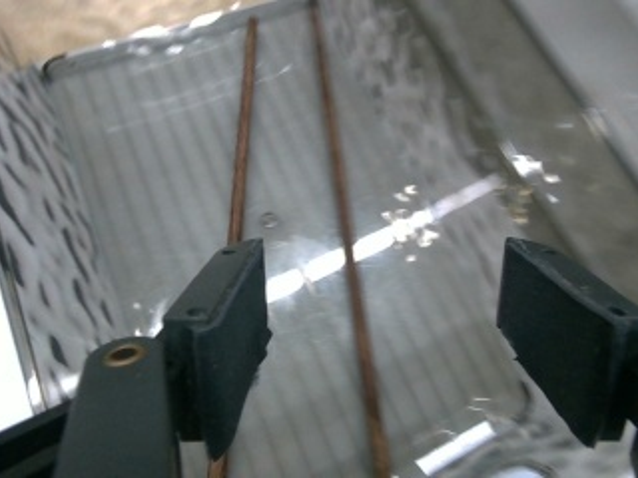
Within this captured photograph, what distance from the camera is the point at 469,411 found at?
0.182 metres

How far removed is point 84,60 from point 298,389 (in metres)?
0.199

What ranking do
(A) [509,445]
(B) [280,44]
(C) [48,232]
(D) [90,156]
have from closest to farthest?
(C) [48,232], (A) [509,445], (D) [90,156], (B) [280,44]

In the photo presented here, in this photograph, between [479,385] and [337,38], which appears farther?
[337,38]

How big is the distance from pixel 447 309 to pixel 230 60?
0.172 meters

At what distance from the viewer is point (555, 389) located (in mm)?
81

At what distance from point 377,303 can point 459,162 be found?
8.6 centimetres

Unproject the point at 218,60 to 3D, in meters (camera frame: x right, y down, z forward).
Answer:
(-0.054, -0.096, 0.236)

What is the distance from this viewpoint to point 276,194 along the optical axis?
21.1cm

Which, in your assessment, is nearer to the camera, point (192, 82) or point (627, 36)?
point (192, 82)

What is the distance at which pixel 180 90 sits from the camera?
229 millimetres

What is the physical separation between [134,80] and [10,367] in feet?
0.476

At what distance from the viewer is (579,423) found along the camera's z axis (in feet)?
0.241

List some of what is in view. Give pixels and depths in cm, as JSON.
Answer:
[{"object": "bin floor", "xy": [156, 170], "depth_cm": 21.4}]

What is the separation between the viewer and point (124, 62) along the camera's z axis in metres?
0.233

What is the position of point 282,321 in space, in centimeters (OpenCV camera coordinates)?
(-1.6, 3.6, 19.2)

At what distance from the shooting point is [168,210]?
0.207m

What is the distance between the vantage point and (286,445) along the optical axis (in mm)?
176
